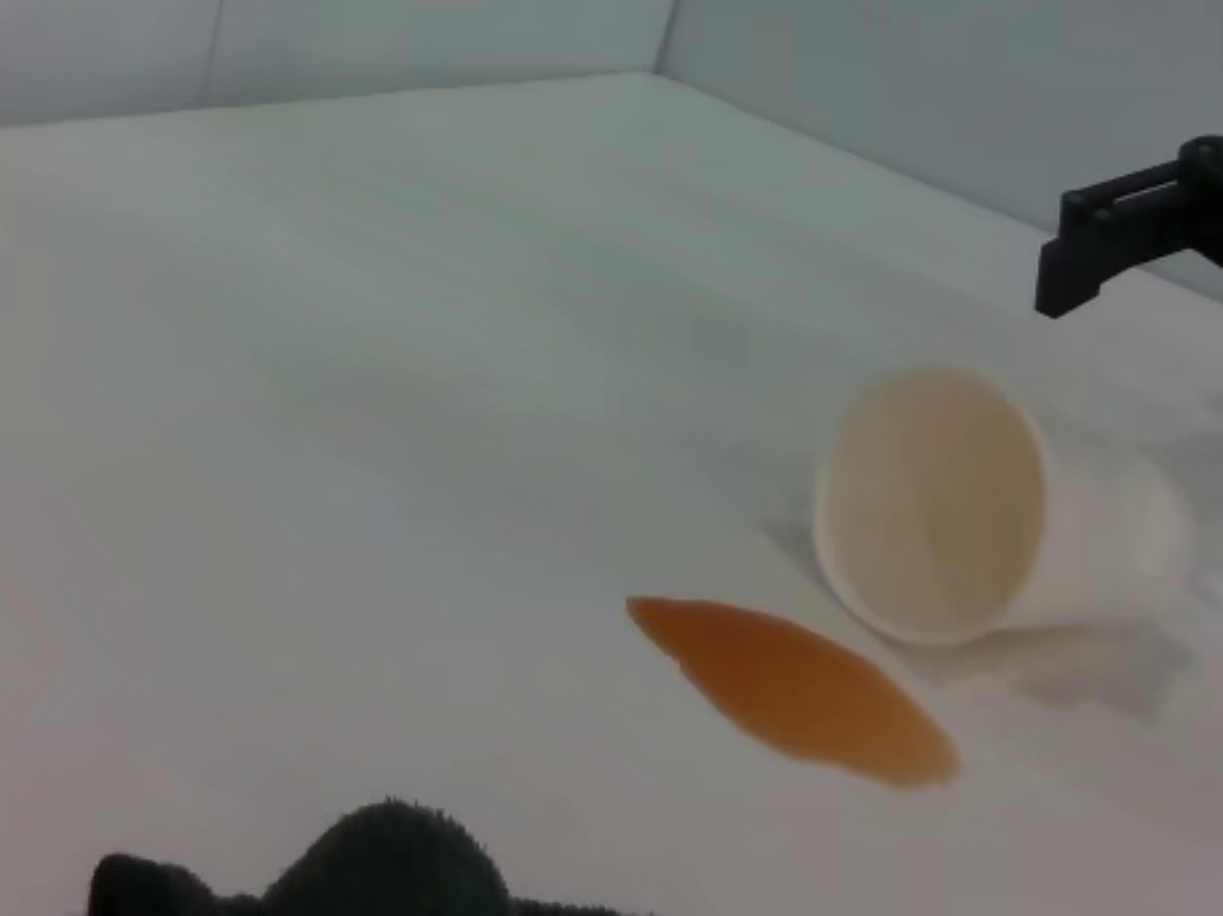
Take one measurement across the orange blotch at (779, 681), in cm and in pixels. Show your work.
Physical size: about 8.2 cm
Opposite edges: (630, 600), (952, 776)
Size in pixels = sqrt((952 - 630)^2 + (776 - 600)^2) = 367 px
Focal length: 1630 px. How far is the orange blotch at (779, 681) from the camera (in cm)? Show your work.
Depth = focal length * physical size / size in pixels = 1630 * 8.2 / 367 = 36.4 cm
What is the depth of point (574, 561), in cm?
40.8
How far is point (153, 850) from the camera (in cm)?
27.7
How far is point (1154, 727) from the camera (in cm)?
41.8
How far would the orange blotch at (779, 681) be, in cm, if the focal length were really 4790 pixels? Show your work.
Depth = focal length * physical size / size in pixels = 4790 * 8.2 / 367 = 107.0 cm
